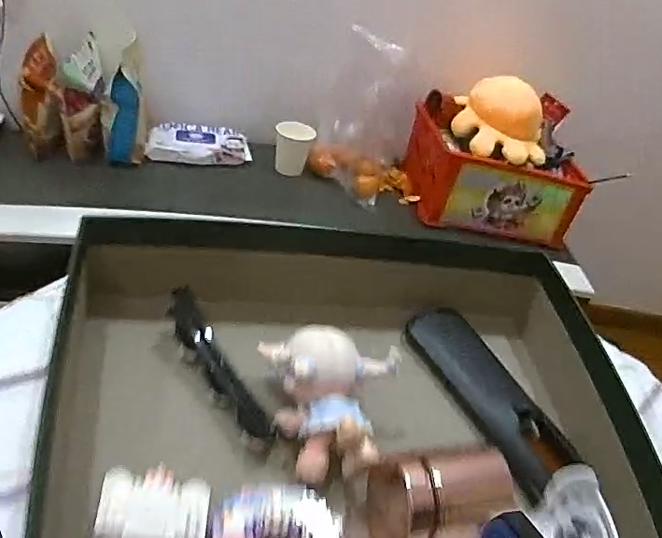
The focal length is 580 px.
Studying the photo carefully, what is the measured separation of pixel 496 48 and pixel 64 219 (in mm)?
879

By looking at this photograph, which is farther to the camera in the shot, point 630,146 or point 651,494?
point 630,146

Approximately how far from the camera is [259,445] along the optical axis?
0.258 meters

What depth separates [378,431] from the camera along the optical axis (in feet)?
0.929

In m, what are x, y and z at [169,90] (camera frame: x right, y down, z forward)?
(-0.302, -0.356, 1.058)

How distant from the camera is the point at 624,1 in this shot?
1.030 metres

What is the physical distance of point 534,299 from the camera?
1.177 feet

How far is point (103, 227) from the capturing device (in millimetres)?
278

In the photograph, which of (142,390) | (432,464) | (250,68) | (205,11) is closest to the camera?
(432,464)

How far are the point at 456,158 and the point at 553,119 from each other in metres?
0.335

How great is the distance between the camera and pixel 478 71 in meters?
1.113

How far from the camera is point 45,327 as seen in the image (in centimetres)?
28.5

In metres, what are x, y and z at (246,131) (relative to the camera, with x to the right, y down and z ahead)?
(-0.165, -0.281, 1.137)

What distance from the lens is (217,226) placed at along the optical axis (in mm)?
297

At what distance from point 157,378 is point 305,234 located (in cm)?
10.9

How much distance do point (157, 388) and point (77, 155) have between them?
853 millimetres

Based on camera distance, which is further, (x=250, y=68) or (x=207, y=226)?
(x=250, y=68)

